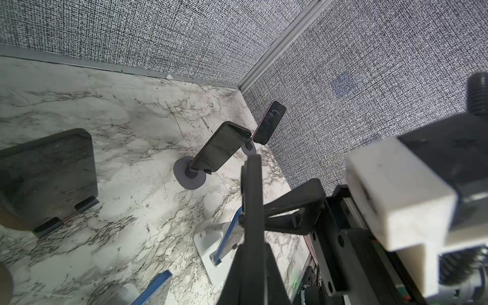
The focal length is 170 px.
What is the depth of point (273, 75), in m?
0.759
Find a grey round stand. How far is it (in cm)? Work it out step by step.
Location: (190, 179)
Opposite edges: (177, 160), (199, 186)
Size in the image = √((199 - 177)² + (186 - 160)²) = 34 px
True size ≈ 8.3 cm
Depth = focal length × true size / size in the image = 170 × 8.3 / 34 = 41.5 cm
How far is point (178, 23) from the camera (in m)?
0.441
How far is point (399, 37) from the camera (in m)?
0.517
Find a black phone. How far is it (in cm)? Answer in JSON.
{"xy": [227, 139], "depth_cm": 33.9}
